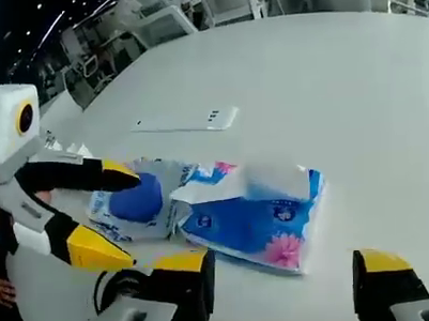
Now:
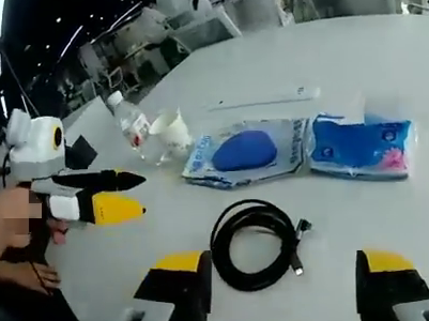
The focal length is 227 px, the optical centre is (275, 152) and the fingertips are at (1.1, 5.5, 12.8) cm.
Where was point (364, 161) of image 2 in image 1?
[249, 241]
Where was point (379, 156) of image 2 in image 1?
[267, 242]
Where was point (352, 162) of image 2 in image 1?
[234, 240]
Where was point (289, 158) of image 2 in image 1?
[166, 221]
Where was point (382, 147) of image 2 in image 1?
[272, 230]
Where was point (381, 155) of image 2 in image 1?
[269, 242]
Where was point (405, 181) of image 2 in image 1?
[301, 279]
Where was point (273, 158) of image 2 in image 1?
[155, 214]
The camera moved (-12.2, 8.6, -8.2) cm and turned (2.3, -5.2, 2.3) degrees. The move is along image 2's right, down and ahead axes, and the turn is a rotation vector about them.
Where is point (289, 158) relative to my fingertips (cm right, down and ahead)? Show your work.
Same point in image 1: (166, 221)
Lens distortion: too large to triangulate
Depth by eye ≈ 34.2 cm
Right of the camera = (x - centre x) * depth / focal length = (289 - 275) * 34.2 / 227 = 2.1 cm
Down from the camera = (y - centre y) * depth / focal length = (158 - 152) * 34.2 / 227 = 0.9 cm
Offset = (right, down, depth) - fingertips = (2.1, 0.9, 34.2) - (1.1, 5.5, 12.8) = (1.0, -4.6, 21.4) cm
Between the fingers? no
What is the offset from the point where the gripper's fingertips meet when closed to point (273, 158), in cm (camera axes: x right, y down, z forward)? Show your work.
Same point in image 1: (155, 214)
Lens distortion: too large to triangulate
Depth by eye ≈ 35.1 cm
Right of the camera = (x - centre x) * depth / focal length = (273 - 275) * 35.1 / 227 = -0.3 cm
Down from the camera = (y - centre y) * depth / focal length = (158 - 152) * 35.1 / 227 = 0.9 cm
Offset = (right, down, depth) - fingertips = (-0.3, 0.9, 35.1) - (1.1, 5.5, 12.8) = (-1.4, -4.6, 22.3) cm
Between the fingers? no
